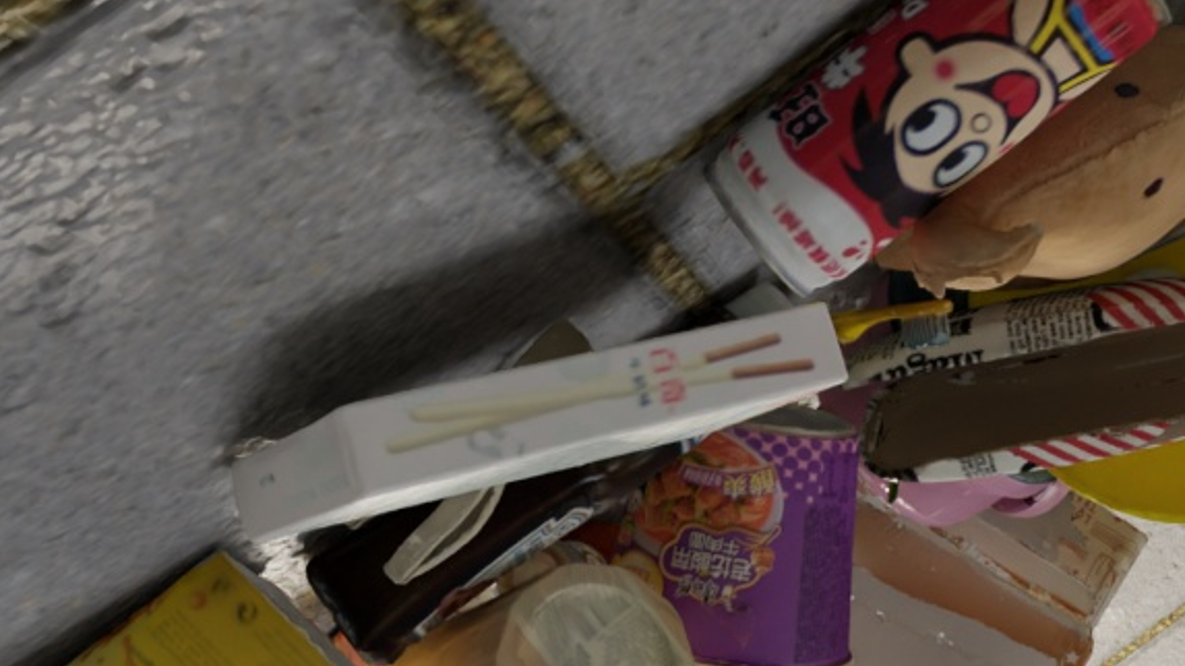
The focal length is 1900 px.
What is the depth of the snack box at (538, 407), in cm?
54.1
